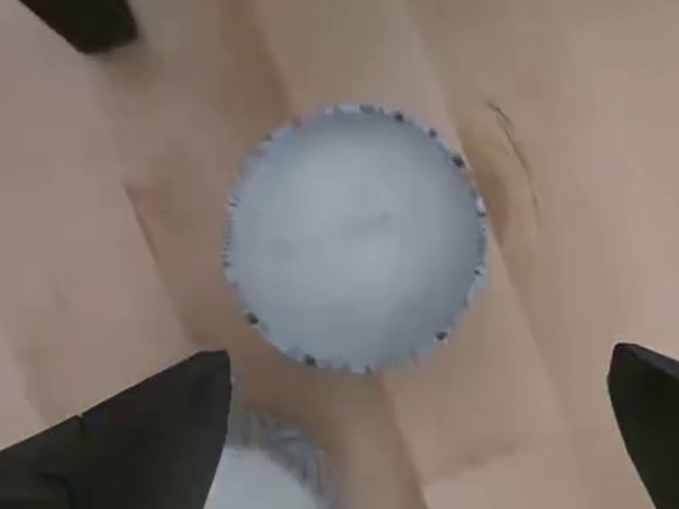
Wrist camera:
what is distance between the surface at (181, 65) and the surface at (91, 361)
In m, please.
Approx. 0.085 metres
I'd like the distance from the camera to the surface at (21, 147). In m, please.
Approx. 0.156 metres
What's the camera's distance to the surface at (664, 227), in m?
Approx. 0.152 metres
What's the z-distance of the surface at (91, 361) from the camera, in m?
Approx. 0.157 metres
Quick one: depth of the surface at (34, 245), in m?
Approx. 0.156 metres
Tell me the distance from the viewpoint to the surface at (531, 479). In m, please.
Approx. 0.155 metres
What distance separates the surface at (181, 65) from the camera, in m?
Approx. 0.155 metres
